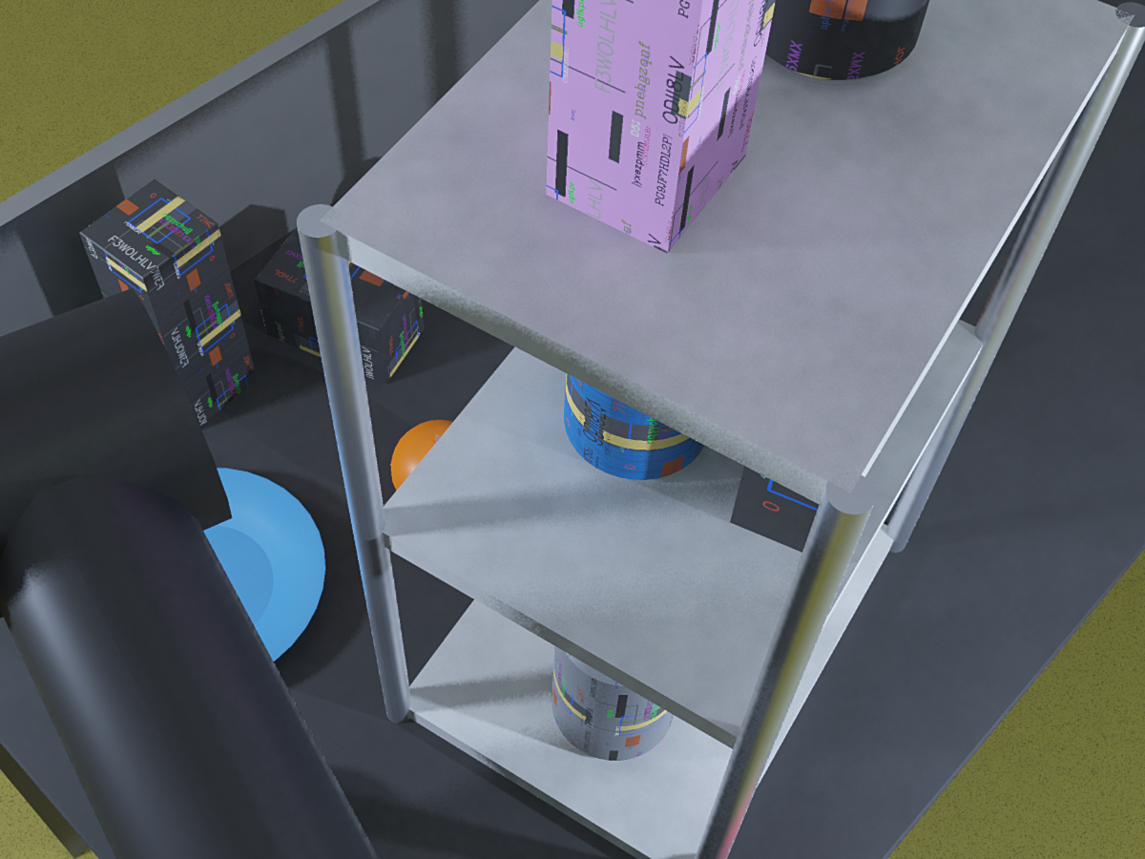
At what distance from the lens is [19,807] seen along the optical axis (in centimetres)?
175.8

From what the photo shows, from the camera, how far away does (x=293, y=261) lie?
116.7 centimetres

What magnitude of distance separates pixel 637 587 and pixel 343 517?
39.9 centimetres

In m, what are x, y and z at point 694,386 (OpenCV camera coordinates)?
(0.048, -0.017, 0.549)

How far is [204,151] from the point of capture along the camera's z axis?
113.7 centimetres

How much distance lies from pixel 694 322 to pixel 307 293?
64.3 centimetres

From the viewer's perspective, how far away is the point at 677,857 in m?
0.953

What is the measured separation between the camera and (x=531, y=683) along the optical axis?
102.1cm

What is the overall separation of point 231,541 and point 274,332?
0.678 feet

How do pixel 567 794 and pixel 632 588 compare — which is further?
pixel 567 794

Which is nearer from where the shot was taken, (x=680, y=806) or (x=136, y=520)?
(x=136, y=520)

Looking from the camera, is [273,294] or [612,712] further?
[273,294]

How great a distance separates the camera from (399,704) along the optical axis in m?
0.990

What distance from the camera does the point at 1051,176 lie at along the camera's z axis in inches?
30.46

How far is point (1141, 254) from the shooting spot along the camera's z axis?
1.310 meters

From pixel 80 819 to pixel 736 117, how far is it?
69.5 cm

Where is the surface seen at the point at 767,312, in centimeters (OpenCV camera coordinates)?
(8.0, -4.8, 57.2)
